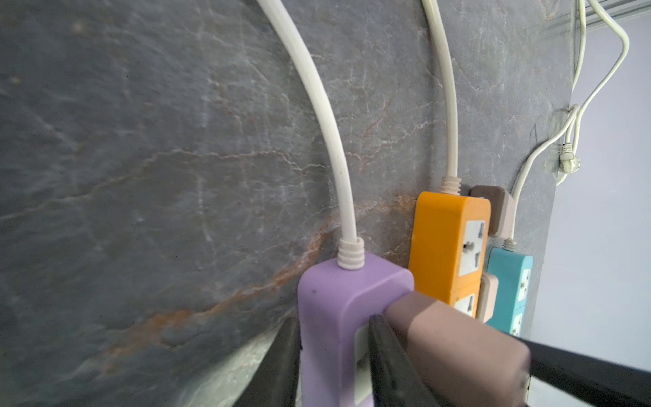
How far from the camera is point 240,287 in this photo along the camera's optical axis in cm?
9.2

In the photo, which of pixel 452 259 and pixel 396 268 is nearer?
pixel 396 268

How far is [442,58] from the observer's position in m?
0.15

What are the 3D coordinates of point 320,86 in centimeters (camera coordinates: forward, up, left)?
(9.4, 4.4, 0.4)

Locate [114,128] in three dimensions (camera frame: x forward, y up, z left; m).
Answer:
(0.065, 0.019, 0.062)

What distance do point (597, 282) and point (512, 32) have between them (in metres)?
0.54

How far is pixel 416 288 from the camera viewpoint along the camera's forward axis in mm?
158

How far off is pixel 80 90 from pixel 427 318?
5.11 inches

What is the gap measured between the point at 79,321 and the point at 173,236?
0.100ft

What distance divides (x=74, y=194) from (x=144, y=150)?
0.02 m

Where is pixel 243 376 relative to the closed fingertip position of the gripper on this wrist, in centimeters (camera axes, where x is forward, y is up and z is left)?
(0.3, -1.9, 3.6)

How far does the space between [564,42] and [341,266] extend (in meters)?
0.55

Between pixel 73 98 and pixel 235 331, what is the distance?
8.7cm

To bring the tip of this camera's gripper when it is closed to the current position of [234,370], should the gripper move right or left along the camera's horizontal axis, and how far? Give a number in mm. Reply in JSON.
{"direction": "left", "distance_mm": 39}

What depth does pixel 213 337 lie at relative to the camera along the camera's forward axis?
0.09 meters

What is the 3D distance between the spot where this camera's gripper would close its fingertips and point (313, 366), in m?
0.02

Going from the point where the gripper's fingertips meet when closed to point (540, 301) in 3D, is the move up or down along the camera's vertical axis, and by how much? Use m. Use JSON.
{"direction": "down", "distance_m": 0.170}

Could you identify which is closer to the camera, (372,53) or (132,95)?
(132,95)

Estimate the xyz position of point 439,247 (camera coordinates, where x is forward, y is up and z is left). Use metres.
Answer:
(0.147, -0.028, -0.070)

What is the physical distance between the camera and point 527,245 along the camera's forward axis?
1.234ft

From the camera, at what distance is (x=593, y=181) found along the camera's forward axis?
48.1 centimetres

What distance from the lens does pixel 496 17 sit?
0.688ft

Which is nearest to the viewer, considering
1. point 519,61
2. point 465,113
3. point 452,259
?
point 452,259

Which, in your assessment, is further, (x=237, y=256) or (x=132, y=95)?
(x=237, y=256)

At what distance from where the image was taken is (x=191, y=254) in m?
0.08

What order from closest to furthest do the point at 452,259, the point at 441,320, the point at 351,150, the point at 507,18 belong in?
1. the point at 441,320
2. the point at 351,150
3. the point at 452,259
4. the point at 507,18

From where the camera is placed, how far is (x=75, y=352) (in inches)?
2.58
